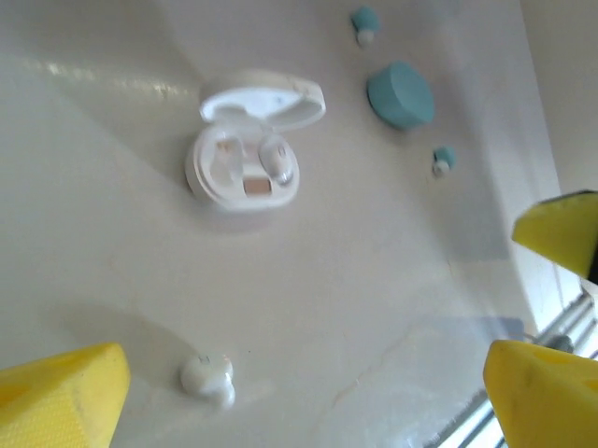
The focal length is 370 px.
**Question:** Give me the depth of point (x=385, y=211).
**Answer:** Depth: 10.6 in.

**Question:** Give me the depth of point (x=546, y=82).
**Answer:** Depth: 26.1 in.

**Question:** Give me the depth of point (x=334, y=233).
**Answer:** Depth: 9.0 in.

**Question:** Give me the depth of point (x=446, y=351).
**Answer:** Depth: 11.7 in.

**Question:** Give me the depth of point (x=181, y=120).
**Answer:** Depth: 6.8 in.

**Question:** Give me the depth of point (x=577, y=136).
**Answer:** Depth: 25.1 in.

